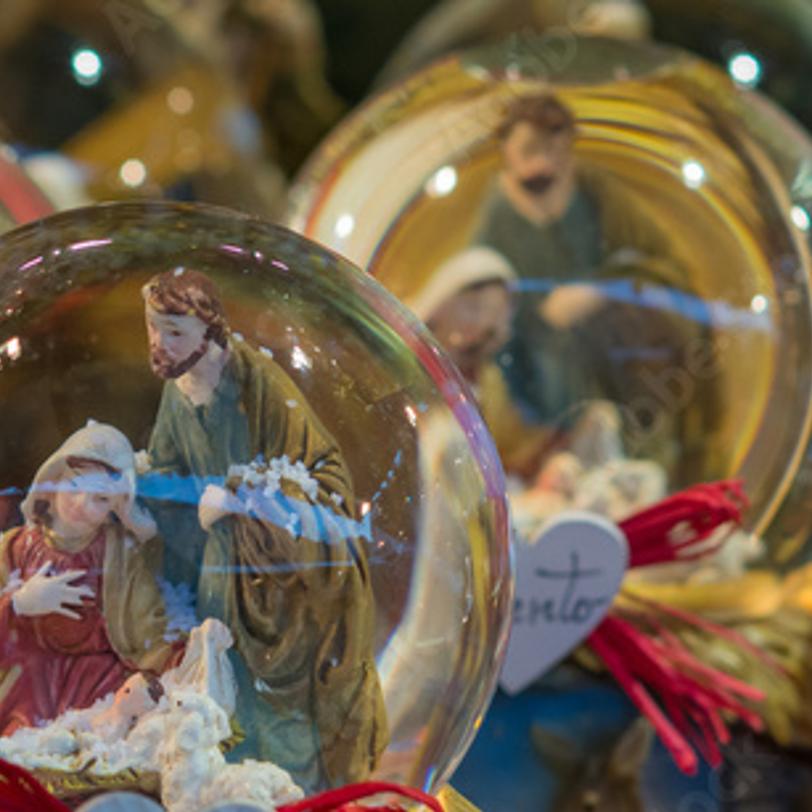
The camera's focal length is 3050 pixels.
Q1. Judging by the image, how wide do you think the joseph figurine at (x=265, y=538) is? Use a full sentence.
A1. The real width of the joseph figurine at (x=265, y=538) is roughly 0.8 inches.

Q2. How long is the white headscarf figurine at (x=141, y=527), as best you can tell? Use a full sentence.
A2. A ruler laid along the white headscarf figurine at (x=141, y=527) would read about 1.3 inches.

Q3. Measure longest side of the joseph figurine at (x=265, y=538). Use a full sentence.
A3. Measured end to end, the joseph figurine at (x=265, y=538) is approximately 2.2 inches.

Q4. Who's closer to the camera, the white headscarf figurine at (x=141, y=527) or the wooden heart tag at (x=562, y=591)? Use a full sentence.
A4. From the camera's viewpoint, the closer of the white headscarf figurine at (x=141, y=527) and the wooden heart tag at (x=562, y=591) is the white headscarf figurine.

Q5. How far is the joseph figurine at (x=265, y=538) from me, looking through this camera? Use a full sentence.
A5. The joseph figurine at (x=265, y=538) lies at roughly 12.6 inches from the camera.

Q6. how long is the thing, the wooden heart tag at (x=562, y=591)
Use a full sentence.
A6. The estimated length of the wooden heart tag at (x=562, y=591) is 1.0 inches.

